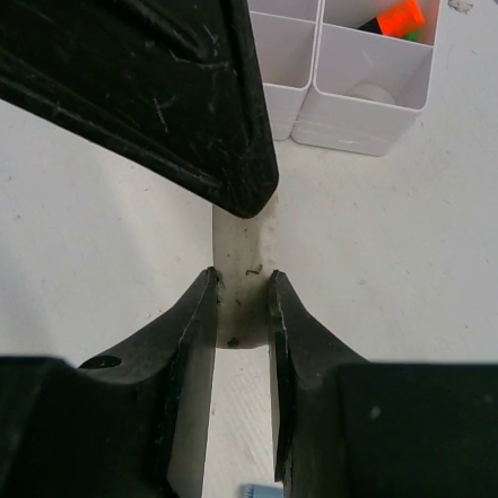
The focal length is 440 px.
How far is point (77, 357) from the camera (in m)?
0.300
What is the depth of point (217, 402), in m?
0.304
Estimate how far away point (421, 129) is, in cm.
42.8
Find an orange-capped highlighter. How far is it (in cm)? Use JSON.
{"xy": [402, 18], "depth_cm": 35.1}
